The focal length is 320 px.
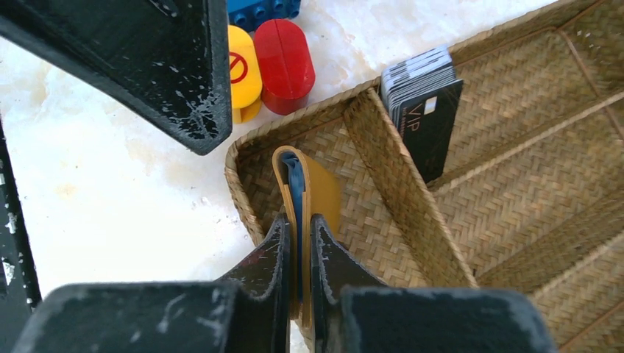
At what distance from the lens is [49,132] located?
0.724 ft

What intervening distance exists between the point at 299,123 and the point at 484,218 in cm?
17.6

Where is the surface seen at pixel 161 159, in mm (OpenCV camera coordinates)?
(-110, -14, 231)

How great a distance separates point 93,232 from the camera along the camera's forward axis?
214 millimetres

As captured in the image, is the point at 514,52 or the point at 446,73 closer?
the point at 446,73

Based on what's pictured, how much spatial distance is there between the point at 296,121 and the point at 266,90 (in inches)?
1.75

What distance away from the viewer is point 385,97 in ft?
0.66

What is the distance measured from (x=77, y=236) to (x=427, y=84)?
25.2 cm

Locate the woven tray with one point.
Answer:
[246,191]

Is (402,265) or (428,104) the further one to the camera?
(402,265)

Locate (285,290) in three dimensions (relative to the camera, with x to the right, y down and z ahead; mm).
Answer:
(-6, 24, 70)

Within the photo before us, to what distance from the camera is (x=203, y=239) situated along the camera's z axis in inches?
8.90

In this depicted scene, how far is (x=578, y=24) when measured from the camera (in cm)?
29.5

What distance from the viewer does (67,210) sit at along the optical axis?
214 mm

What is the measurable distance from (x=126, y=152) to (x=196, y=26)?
0.631 ft

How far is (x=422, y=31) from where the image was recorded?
0.29 metres

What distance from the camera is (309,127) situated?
0.25 meters

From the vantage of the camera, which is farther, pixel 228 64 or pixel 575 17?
pixel 575 17

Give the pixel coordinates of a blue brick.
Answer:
[261,11]
